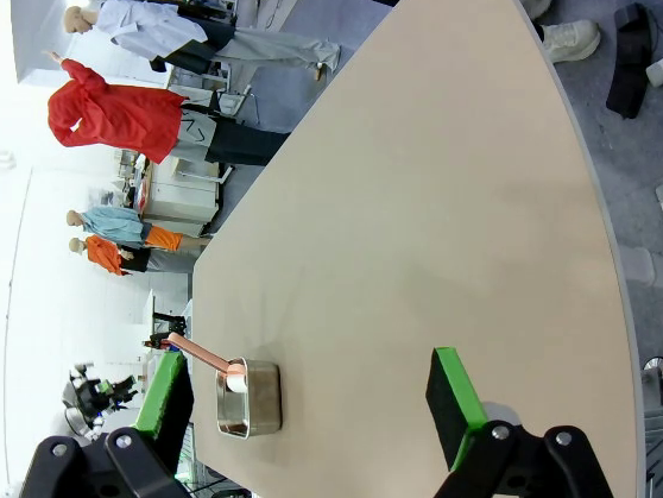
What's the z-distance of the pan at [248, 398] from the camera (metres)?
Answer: Approximately 0.582 metres.
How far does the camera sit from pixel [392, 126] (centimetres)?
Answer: Close to 44.3 centimetres.
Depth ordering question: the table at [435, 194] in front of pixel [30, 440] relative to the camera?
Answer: Yes.
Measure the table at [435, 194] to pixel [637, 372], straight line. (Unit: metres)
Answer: Around 0.231 metres, point to point.
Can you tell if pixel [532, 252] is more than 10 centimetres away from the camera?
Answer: Yes.
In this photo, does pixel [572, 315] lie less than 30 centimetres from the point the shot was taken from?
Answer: Yes.
